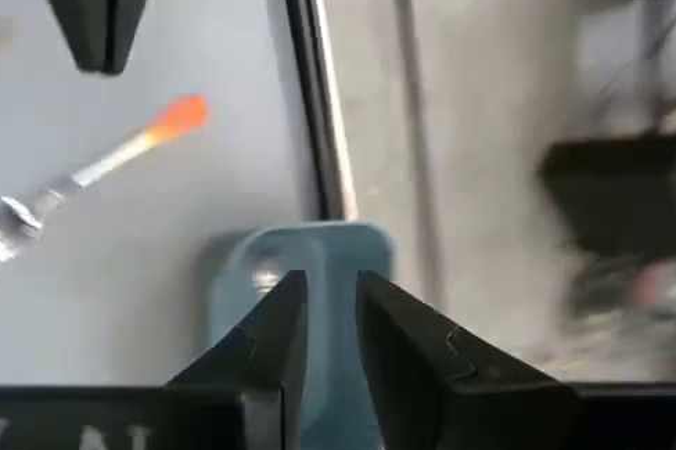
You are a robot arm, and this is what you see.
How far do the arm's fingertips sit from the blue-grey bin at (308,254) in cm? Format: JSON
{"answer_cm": 30.1}
